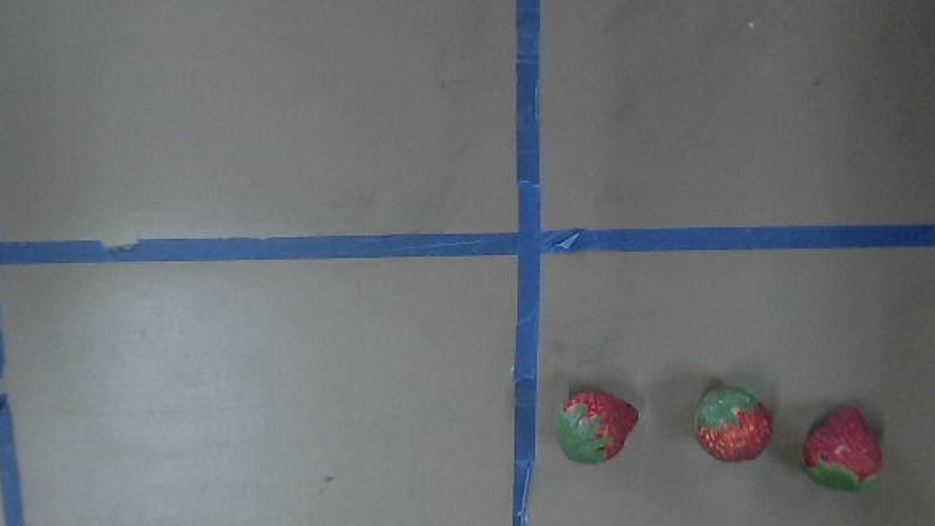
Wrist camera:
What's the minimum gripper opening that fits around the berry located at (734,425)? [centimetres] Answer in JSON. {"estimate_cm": 3.2}
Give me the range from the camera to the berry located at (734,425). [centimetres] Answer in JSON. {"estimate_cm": 31.9}
